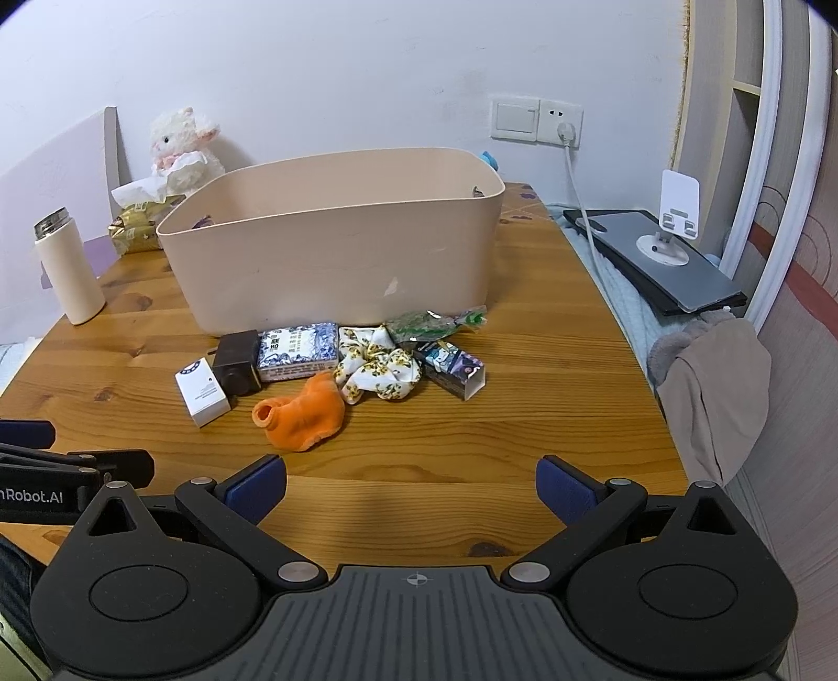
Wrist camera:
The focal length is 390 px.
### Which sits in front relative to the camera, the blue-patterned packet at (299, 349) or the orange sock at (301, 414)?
the orange sock

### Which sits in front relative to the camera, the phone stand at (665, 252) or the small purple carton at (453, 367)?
the small purple carton

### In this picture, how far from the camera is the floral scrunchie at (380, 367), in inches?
10.8in

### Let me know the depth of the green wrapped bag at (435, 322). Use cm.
28.8cm

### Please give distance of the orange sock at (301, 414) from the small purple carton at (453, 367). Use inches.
4.3in

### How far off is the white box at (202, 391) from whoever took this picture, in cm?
27.0cm

